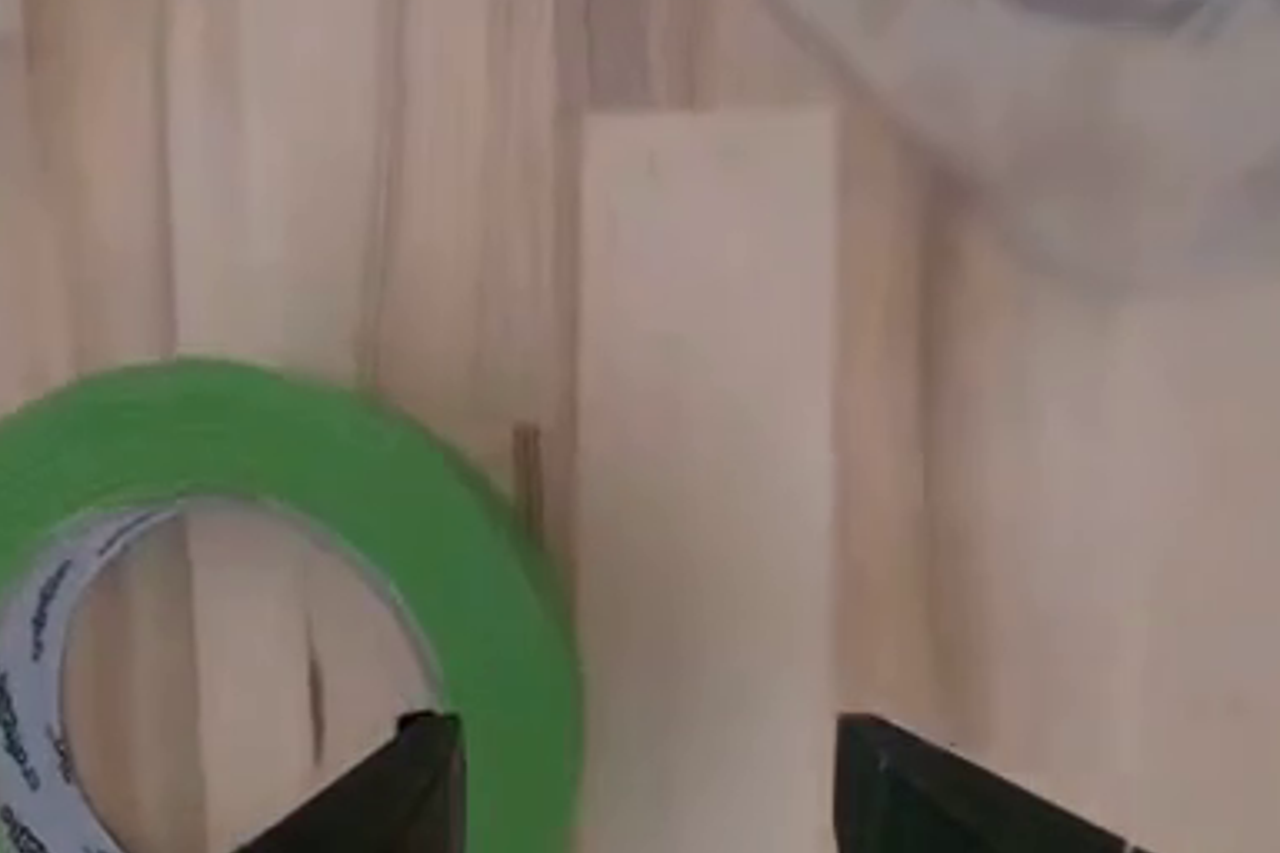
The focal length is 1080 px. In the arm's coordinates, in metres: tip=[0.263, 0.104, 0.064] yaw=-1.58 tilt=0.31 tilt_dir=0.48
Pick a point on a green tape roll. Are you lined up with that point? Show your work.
Green tape roll: pixel (205, 654)
Going straight down, the gripper lands at: (686, 660)
Gap right in the picture ~ -0.086 m
Gap up in the picture ~ 0.000 m
Picture right, in the arm's axes = (cos(yaw), sin(yaw)) = (cos(-1.58), sin(-1.58)) = (-0.009, -1.000)
Picture up, in the arm's axes = (-sin(yaw), cos(yaw)) = (1.000, -0.009)
Move = gap right * picture right + gap up * picture up = -0.086 * (-0.009, -1.000) + 0.000 * (1.000, -0.009) = (0.001, 0.086) m
Target = tip + move = (0.263, 0.104) + (0.001, 0.086) = (0.264, 0.190) m
Distance to move = sqrt(0.001**2 + 0.086**2) = 0.086 m
Lined up (within 0.02 m)? 0.086 >= 0.02, so no
